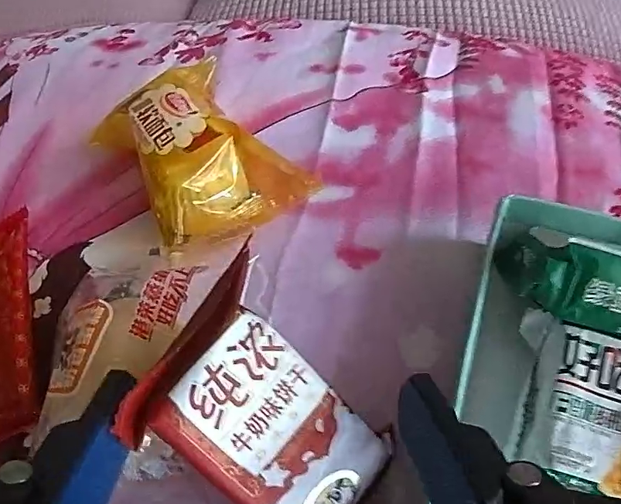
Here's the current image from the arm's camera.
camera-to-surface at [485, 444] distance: 3.3 inches.
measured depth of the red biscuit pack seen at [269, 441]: 4.4 inches.
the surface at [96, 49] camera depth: 11.7 inches.
